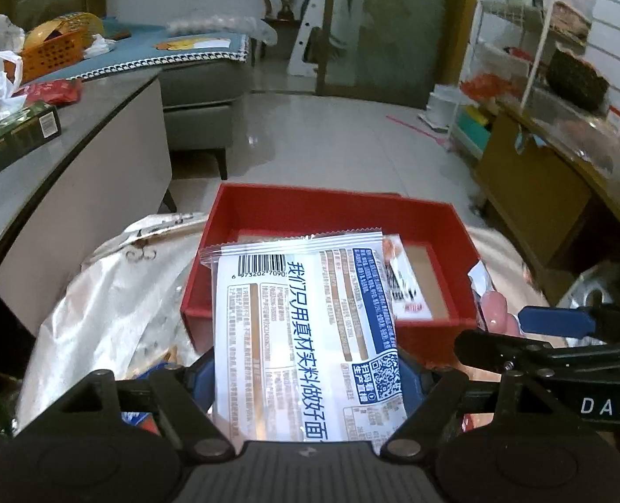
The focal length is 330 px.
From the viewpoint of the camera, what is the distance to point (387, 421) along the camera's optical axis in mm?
114

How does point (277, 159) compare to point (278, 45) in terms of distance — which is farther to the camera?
point (278, 45)

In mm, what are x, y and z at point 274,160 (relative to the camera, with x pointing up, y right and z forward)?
(315, -122, 1095)

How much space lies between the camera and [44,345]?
0.783 feet

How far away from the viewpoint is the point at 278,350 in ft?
0.418

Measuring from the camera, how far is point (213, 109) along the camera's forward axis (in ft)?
2.523

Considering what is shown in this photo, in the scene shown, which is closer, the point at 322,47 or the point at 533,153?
the point at 533,153

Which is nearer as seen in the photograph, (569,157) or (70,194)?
(70,194)

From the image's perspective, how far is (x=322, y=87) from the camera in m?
1.694

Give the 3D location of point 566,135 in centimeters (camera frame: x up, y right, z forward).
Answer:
(27.0, 56.5, 52.3)

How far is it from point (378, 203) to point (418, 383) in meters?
0.299

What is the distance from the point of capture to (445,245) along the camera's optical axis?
0.383 m

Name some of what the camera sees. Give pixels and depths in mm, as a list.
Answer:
- silvery cloth [98,303]: 290 mm
- red box [331,209]: 383 mm

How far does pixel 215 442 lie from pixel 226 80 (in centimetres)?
84.2

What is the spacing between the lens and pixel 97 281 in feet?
0.999

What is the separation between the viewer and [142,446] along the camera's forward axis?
52 mm

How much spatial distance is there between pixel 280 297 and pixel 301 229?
10.32 inches

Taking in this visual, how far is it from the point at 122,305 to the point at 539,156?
2.850 feet
